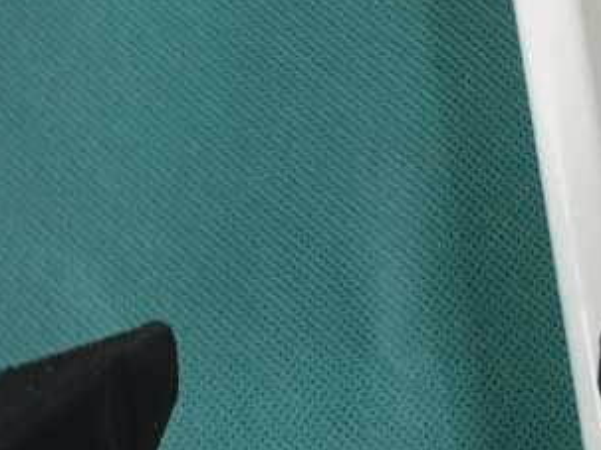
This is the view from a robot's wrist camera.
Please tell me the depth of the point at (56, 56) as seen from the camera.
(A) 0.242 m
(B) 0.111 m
(A) 0.242 m
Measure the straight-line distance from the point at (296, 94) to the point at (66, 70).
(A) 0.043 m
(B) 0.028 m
(A) 0.043 m
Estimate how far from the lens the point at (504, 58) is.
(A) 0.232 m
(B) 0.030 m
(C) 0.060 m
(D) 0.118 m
(A) 0.232 m
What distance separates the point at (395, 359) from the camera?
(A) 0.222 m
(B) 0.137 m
(A) 0.222 m
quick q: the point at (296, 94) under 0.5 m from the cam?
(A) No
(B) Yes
(B) Yes
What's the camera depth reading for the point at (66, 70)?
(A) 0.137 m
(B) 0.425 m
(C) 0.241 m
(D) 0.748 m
(C) 0.241 m
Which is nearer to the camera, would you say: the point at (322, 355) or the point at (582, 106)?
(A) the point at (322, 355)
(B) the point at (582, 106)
(B) the point at (582, 106)
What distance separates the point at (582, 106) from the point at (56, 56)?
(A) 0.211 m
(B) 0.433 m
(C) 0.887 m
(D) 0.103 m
(D) 0.103 m
